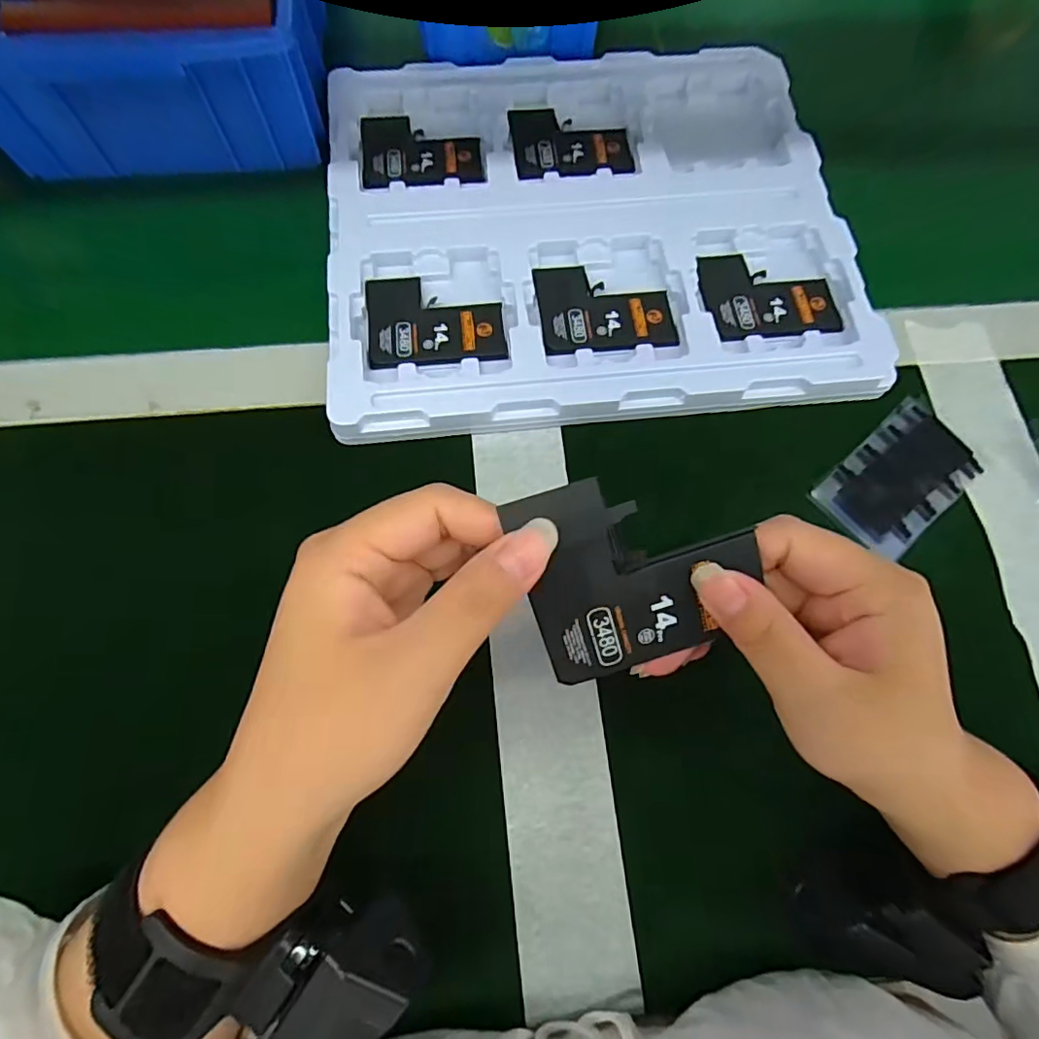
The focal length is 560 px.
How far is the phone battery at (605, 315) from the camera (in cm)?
33.3
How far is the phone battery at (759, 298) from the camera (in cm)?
33.9
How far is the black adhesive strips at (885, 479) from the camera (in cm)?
31.6
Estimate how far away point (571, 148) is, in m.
0.38
